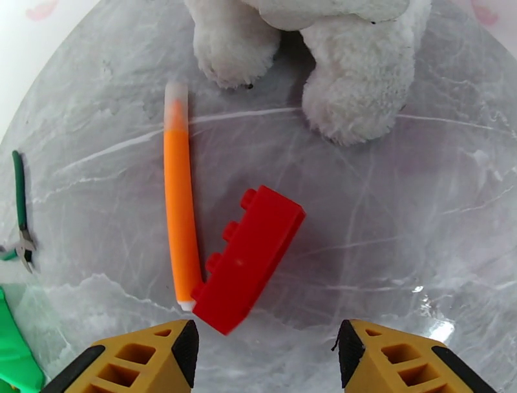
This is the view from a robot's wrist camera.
If a robot mixed up left and right and fetched what it thought was the left one of the husky plush and the loose red brick at (249, 259) in this image, which would it bring, the husky plush or the loose red brick at (249, 259)?
the husky plush
Cutting a strip off one side of this photo to lose the loose red brick at (249, 259) but keep the husky plush, which side should I cut, right or left?
left
